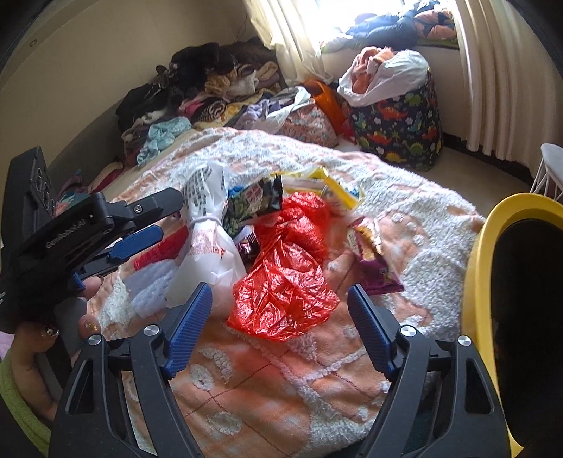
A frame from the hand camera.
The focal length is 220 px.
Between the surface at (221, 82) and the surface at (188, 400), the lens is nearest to the surface at (188, 400).
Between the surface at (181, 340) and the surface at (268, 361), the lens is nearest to the surface at (181, 340).
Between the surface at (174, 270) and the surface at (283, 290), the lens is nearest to the surface at (283, 290).
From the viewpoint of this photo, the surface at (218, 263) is 15 cm away.
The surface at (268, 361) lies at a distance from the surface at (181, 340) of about 8 cm.
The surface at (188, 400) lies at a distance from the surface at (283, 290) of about 12 cm.
